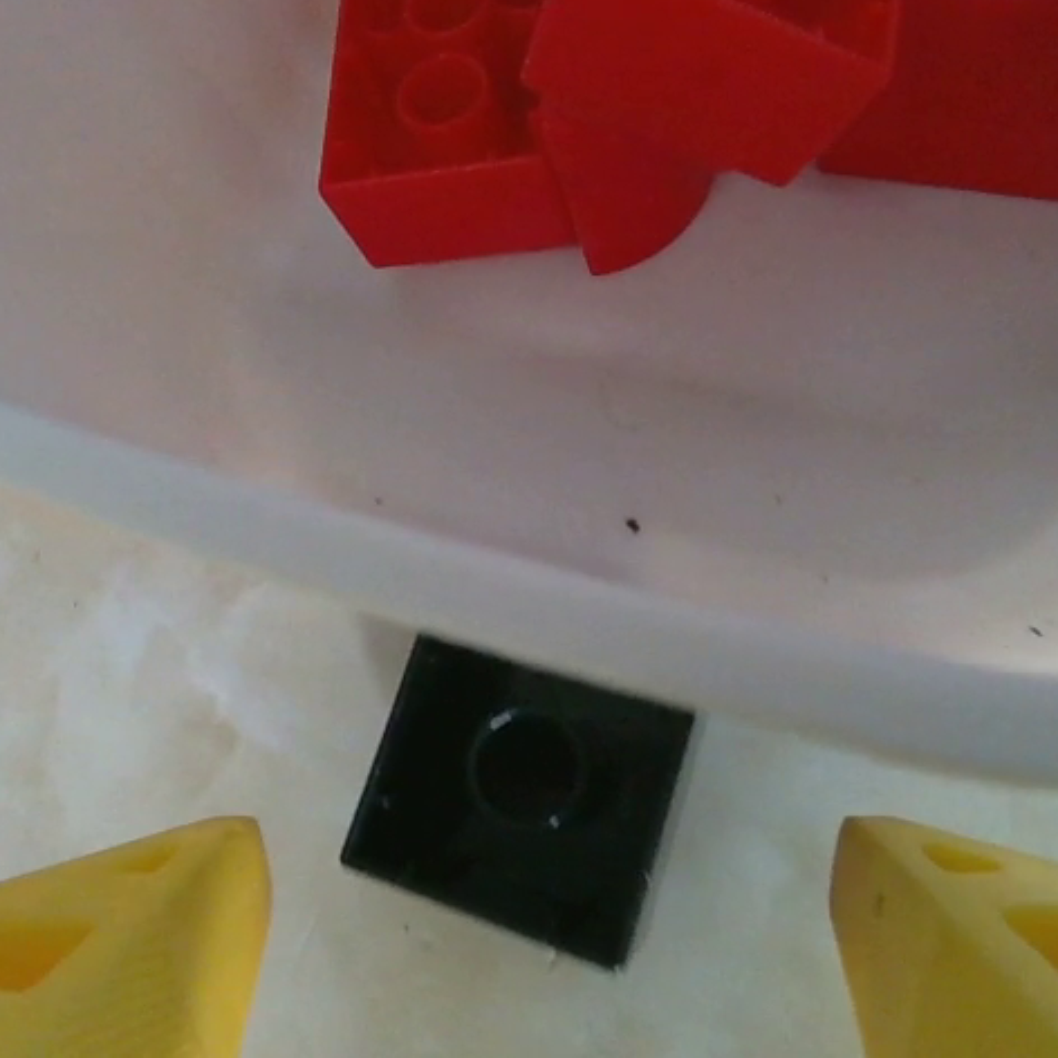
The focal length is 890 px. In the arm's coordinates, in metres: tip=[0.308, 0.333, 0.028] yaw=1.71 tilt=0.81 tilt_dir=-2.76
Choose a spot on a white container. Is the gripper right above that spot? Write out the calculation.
White container: pixel (929, 442)
Spot straight below the gripper: (553, 862)
Gap right in the picture ≈ 0.046 m
Gap up in the picture ≈ 0.050 m
Picture right, in the arm's axes = (cos(yaw), sin(yaw)) = (cos(1.71), sin(1.71)) = (-0.139, 0.990)
Picture up, in the arm's axes = (-sin(yaw), cos(yaw)) = (-0.990, -0.139)
Move = gap right × picture right + gap up × picture up = 0.046 × (-0.139, 0.990) + 0.050 × (-0.990, -0.139) = (-0.056, 0.039) m
New position = tip + move = (0.308, 0.333) + (-0.056, 0.039) = (0.252, 0.372) m
Distance to move = √((-0.056)² + 0.039²) = 0.068 m
Lined up (within 0.02 m)? 0.068 ≥ 0.02, so no
